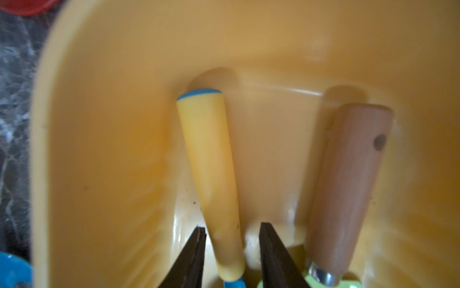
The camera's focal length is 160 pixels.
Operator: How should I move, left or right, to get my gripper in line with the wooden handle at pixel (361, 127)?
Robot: Right
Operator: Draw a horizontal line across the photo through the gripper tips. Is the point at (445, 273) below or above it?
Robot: Below
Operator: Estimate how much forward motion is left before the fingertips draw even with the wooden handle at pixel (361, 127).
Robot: Approx. 0.012 m
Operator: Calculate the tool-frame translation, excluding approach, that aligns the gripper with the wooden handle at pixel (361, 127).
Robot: Right by 0.060 m, up by 0.060 m
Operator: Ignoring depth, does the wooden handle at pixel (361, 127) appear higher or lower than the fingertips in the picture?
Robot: Higher
